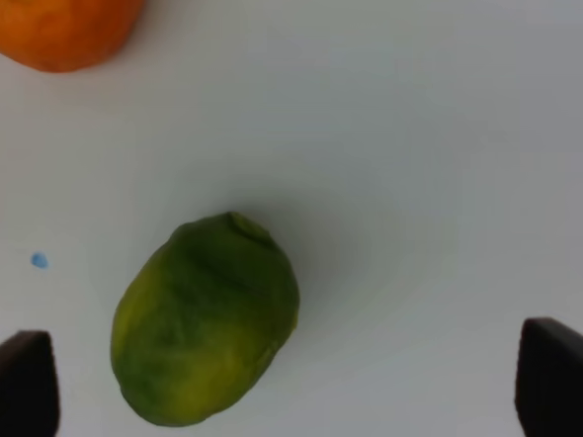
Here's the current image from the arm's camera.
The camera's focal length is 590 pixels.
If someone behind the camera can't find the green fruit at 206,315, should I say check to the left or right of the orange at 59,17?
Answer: right
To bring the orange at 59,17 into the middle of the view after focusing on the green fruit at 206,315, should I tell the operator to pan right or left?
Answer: left
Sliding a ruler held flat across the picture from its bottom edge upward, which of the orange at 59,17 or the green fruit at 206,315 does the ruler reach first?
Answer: the green fruit
